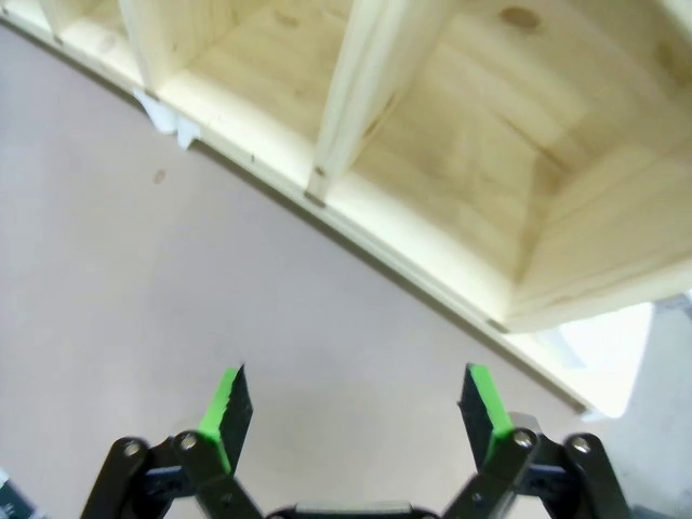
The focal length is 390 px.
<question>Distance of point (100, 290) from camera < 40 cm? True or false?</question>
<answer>True.</answer>
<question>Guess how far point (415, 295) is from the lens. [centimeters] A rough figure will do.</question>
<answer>The depth is 37 cm.</answer>
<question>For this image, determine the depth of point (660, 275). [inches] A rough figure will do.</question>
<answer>Roughly 6 in.</answer>
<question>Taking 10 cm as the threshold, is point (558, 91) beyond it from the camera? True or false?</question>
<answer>True.</answer>
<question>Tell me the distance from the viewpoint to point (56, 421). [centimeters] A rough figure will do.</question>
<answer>The camera is 27 cm from point (56, 421).</answer>
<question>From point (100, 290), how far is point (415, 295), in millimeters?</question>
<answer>Estimated: 303 mm.</answer>
